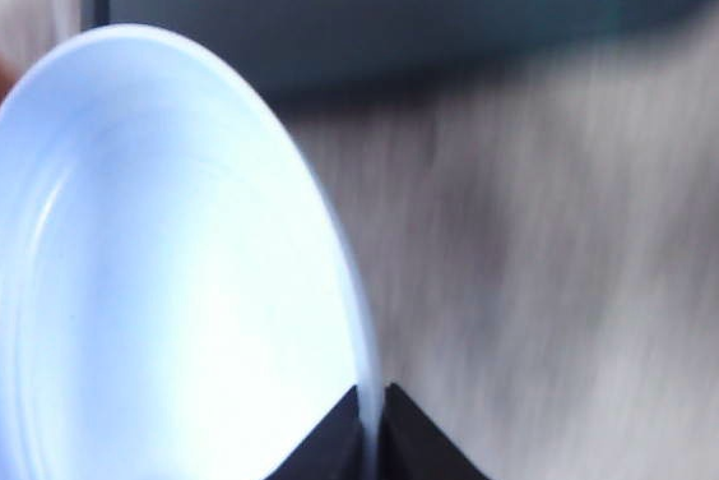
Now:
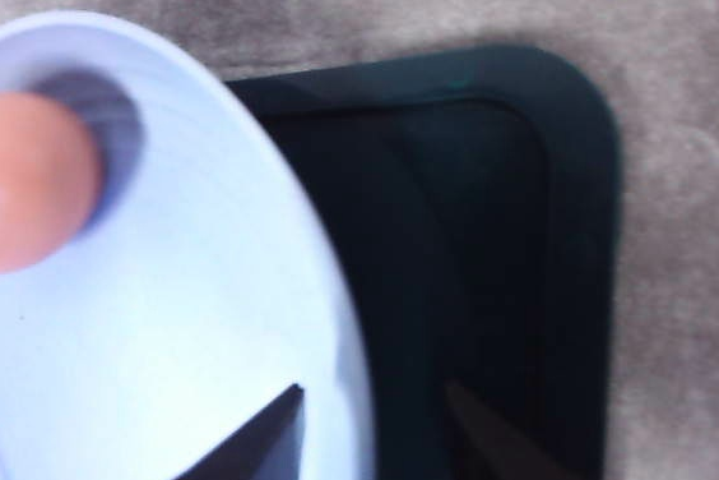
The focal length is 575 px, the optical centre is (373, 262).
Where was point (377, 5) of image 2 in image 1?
out of view
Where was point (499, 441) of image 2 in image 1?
on the gripper
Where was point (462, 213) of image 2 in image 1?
out of view
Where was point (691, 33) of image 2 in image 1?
out of view
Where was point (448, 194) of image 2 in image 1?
out of view
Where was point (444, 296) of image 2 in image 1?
out of view
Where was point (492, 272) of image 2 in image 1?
out of view
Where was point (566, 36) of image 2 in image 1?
out of view
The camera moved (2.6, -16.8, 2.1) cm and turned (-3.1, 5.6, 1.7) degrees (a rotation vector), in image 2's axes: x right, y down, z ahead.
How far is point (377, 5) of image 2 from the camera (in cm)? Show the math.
Match in image 1: out of view, so can't triangulate
Estimated depth ≈ 13.0 cm
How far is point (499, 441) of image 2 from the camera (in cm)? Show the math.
Match in image 1: it moves with the camera, so can't triangulate
Estimated depth ≈ 9.6 cm
